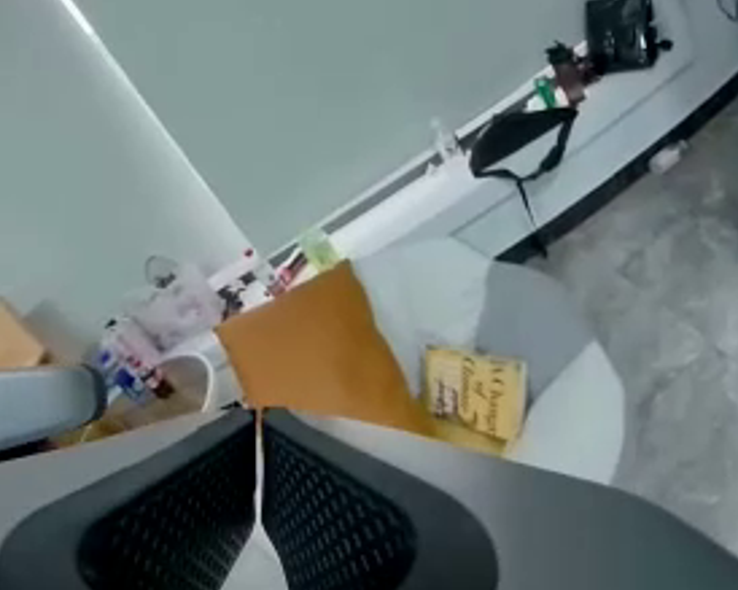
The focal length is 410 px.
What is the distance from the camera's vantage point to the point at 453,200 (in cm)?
132.2

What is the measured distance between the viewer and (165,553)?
7.6 cm

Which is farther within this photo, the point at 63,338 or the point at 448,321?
the point at 63,338

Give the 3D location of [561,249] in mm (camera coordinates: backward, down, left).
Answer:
(-1475, -147, -707)

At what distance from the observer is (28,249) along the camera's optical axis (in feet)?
4.02

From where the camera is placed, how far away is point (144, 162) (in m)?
1.20

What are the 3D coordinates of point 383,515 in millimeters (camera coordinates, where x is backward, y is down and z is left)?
(-75, 41, -4)

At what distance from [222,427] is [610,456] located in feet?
2.51

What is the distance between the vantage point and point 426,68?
1.27m

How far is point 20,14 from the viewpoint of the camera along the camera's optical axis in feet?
2.67

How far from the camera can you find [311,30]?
1.11m

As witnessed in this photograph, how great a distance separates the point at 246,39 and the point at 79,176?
0.77 metres

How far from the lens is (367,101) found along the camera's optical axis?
4.196ft

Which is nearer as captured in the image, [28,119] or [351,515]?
[351,515]

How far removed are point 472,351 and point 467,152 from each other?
32.06 inches

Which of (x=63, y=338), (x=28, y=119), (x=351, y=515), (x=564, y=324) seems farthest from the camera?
(x=63, y=338)

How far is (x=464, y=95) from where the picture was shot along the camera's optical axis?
53.40 inches

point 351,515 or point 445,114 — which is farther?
point 445,114

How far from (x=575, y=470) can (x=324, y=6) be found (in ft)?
4.45

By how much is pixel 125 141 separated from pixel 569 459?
1479 millimetres

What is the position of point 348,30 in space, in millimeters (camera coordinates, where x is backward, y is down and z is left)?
(-1144, -846, 35)

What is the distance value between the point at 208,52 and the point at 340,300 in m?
0.89

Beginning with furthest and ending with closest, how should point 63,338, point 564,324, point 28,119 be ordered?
point 63,338, point 28,119, point 564,324
